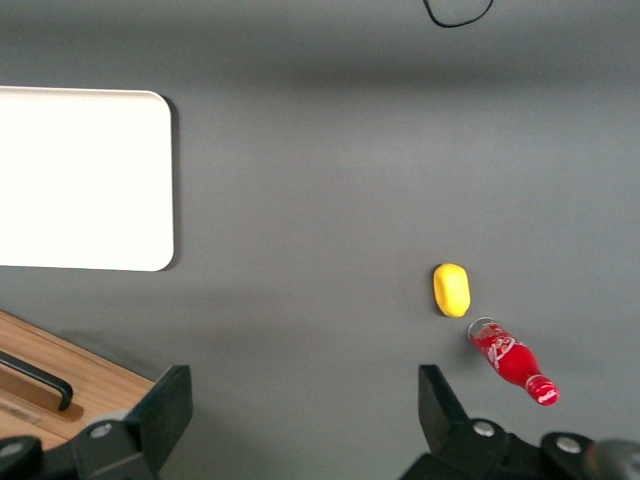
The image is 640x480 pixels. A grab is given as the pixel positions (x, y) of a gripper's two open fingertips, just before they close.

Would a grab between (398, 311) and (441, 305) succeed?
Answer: No

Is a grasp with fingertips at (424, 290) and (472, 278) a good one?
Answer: Yes

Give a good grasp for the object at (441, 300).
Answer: [[427, 292], [470, 285]]

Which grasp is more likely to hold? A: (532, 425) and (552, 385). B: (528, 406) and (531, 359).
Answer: B

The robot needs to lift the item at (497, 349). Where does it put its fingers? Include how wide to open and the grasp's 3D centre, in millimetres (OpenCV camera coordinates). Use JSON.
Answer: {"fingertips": [[515, 389], [549, 372]], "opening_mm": 44, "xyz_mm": [244, 164, 447]}

